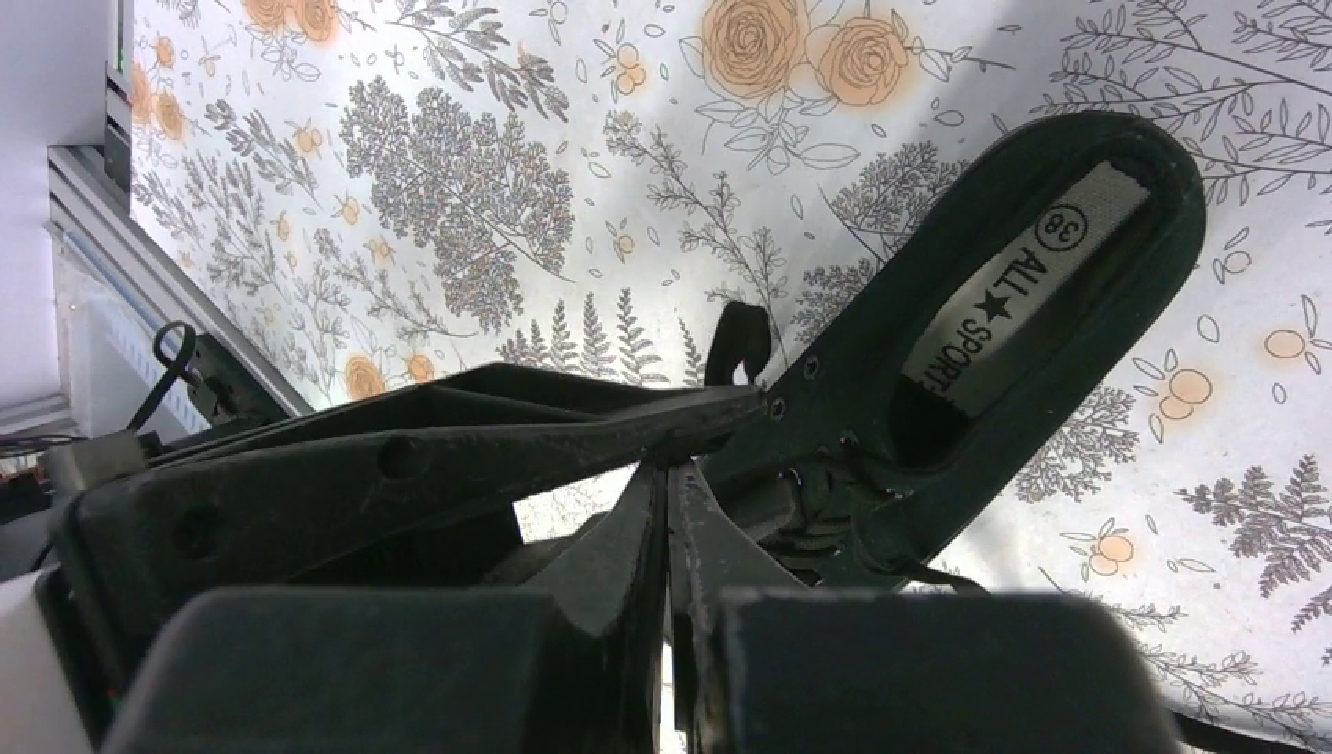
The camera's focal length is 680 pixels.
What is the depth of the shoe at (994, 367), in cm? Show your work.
Actual span: about 6.6 cm
Edges: (884, 267), (1060, 426)
Span in the image = sqrt((1060 - 884)^2 + (426 - 267)^2) = 237 px
Distance = focal length * actual span / span in the image = 680 * 6.6 / 237 = 18.9 cm
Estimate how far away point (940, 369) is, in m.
0.218
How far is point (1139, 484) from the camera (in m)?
0.217
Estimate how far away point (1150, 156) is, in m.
0.133
